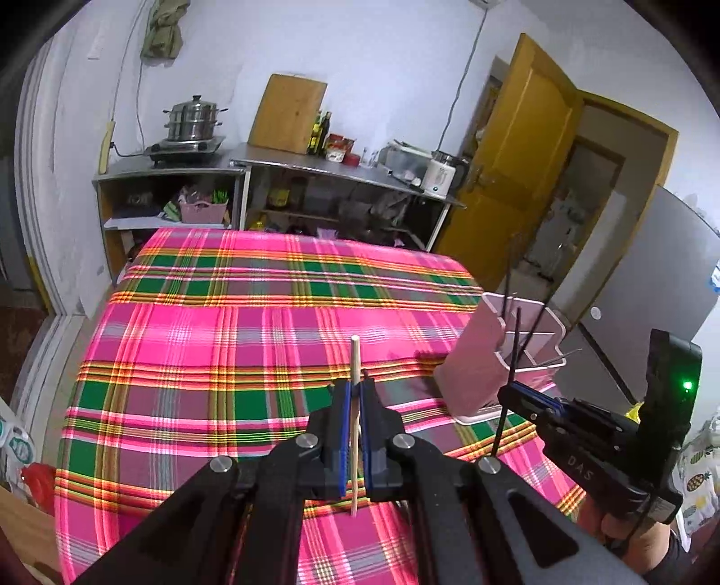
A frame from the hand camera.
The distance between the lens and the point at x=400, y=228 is 1.69 m.
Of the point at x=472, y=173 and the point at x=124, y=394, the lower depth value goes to the point at x=124, y=394.
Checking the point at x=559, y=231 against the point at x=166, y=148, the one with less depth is the point at x=166, y=148.
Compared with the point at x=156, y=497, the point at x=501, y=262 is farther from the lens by 1.77 m.
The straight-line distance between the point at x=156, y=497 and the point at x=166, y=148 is 1.23 m.
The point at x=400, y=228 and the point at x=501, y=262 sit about 0.90 m from each other.
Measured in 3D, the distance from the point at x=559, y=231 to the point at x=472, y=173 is 2.86 m.
